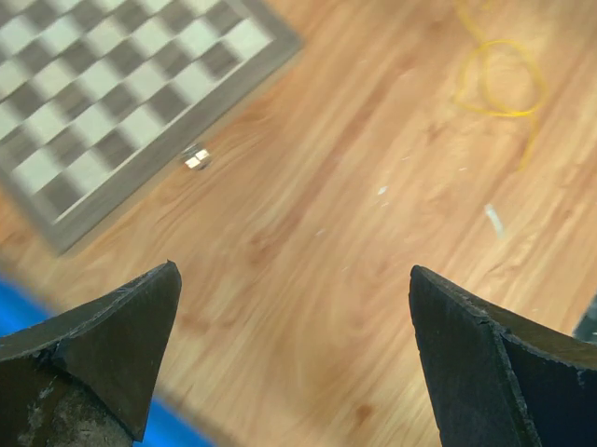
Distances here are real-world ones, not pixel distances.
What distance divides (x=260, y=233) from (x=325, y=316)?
0.310 feet

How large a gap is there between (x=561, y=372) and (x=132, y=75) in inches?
15.25

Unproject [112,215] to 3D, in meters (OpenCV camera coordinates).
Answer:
(-0.165, -0.007, 0.355)

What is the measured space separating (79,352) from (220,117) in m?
0.307

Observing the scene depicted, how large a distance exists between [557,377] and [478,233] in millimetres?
327

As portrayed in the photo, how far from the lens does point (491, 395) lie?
8.8 centimetres

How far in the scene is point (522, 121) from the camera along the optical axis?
38.4cm

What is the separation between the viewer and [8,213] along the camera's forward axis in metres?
0.370

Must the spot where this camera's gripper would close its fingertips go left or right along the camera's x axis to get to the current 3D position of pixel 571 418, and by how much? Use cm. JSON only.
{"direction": "right", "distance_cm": 4.6}

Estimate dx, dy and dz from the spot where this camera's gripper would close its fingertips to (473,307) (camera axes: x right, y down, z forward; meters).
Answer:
(0.048, 0.003, -0.045)

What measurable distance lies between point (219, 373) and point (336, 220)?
172 millimetres

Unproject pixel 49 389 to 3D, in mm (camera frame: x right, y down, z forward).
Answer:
(-45, 30, 71)

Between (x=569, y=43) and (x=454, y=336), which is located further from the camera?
(x=569, y=43)

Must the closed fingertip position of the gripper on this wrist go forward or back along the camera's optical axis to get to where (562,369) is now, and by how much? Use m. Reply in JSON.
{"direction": "back", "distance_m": 0.083}

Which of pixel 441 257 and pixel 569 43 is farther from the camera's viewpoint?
pixel 569 43

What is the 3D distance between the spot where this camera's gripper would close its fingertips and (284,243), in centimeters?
21.9

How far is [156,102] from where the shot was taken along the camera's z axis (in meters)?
0.359

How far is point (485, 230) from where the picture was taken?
37.0 centimetres

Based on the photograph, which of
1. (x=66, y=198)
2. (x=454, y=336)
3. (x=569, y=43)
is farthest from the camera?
(x=569, y=43)

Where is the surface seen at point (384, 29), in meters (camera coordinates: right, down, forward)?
(0.085, -0.191, 0.397)

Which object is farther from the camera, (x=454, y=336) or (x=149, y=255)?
(x=149, y=255)

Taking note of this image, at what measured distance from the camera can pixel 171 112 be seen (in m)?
0.359

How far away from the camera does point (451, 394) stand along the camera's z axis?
11.0cm

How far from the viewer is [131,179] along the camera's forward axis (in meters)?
0.351

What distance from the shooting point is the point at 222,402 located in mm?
348

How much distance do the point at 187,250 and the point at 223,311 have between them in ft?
0.212

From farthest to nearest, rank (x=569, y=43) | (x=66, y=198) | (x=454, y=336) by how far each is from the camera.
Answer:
(x=569, y=43) → (x=66, y=198) → (x=454, y=336)
